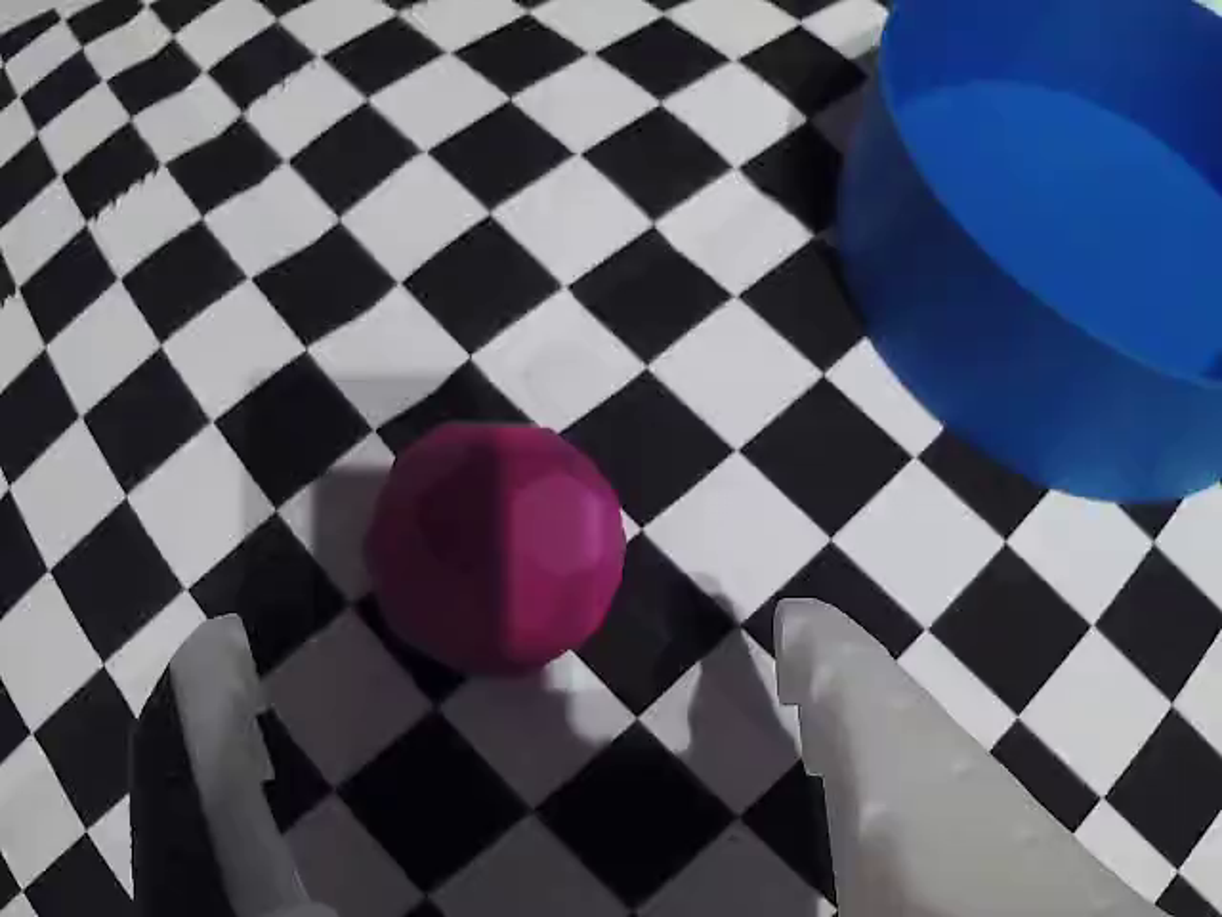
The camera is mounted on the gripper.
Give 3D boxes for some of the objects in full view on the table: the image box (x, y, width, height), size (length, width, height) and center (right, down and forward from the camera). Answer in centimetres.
1. magenta ball: [365, 424, 259, 250]; [3.1, 2.8, 3.2]; [-1.4, 1.4, 13.5] cm

